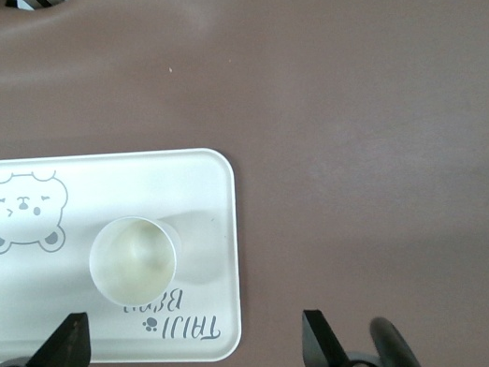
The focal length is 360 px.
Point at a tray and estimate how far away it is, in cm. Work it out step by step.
Position in the image: (33, 215)
Edges: (94, 156), (101, 362)
Span in the image = √((101 − 94)² + (362 − 156)²) = 206 px
Actual span ≈ 22.3 cm
Depth = focal length × actual span ÷ span in the image = 360 × 22.3 ÷ 206 = 39.0 cm
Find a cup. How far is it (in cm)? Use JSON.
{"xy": [135, 251], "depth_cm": 38.9}
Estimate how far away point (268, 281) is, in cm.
38.2
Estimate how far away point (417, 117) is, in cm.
37.4
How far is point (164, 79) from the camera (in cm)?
39.3
